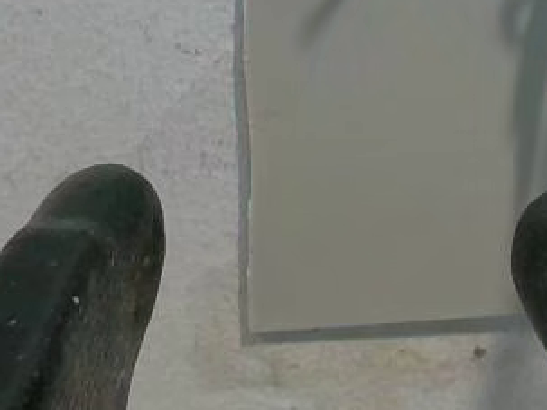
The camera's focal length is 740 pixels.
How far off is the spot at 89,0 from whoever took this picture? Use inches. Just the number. 9
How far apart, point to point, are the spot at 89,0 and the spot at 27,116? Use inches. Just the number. 2
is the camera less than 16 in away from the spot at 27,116 yep
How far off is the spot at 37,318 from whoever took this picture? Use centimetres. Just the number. 7
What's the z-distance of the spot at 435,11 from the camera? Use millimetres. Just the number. 244
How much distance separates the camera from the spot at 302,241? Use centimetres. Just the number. 28
